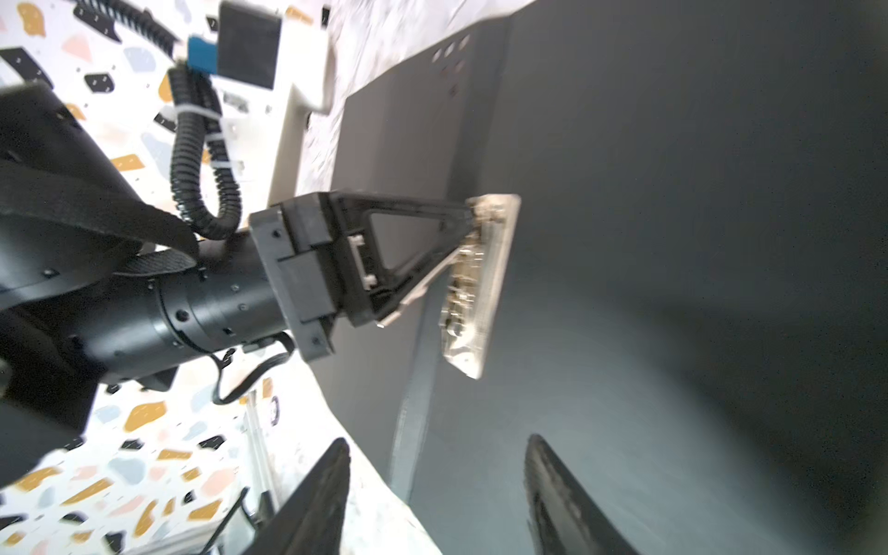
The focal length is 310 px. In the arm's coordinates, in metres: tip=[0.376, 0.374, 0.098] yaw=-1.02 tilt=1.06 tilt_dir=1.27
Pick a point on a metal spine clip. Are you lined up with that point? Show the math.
Metal spine clip: at (481, 282)
Going straight down, the gripper lands at: (558, 420)
Gap right in the picture ≈ -0.037 m
Gap up in the picture ≈ 0.065 m
Picture right, in the arm's axes = (cos(yaw), sin(yaw)) = (cos(-1.02), sin(-1.02)) = (0.523, -0.852)
Picture up, in the arm's axes = (-sin(yaw), cos(yaw)) = (0.852, 0.523)
Move = gap right × picture right + gap up × picture up = -0.037 × (0.523, -0.852) + 0.065 × (0.852, 0.523) = (0.036, 0.066) m
Target = tip + move = (0.376, 0.374) + (0.036, 0.066) = (0.412, 0.440) m
Length of the move = √(0.036² + 0.066²) = 0.075 m
Lined up (within 0.02 m)? 0.075 ≥ 0.02, so no
